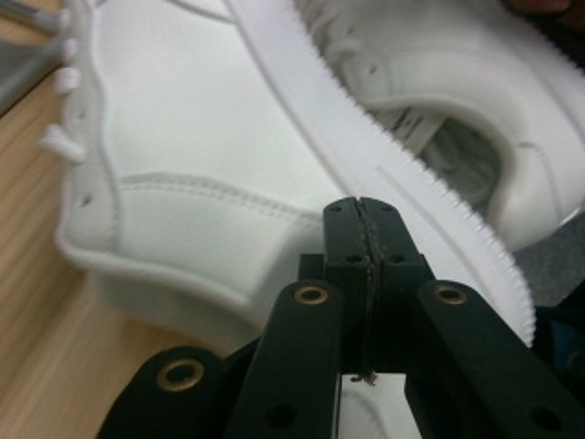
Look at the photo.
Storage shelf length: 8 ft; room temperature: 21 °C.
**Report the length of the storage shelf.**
The storage shelf is 8 ft long.

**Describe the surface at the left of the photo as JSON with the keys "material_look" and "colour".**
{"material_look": "wood grain", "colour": "light brown"}

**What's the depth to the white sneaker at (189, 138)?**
12.1 centimeters

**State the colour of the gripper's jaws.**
Black

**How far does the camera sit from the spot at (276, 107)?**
13.1 centimeters

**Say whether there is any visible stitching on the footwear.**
Yes, there is.

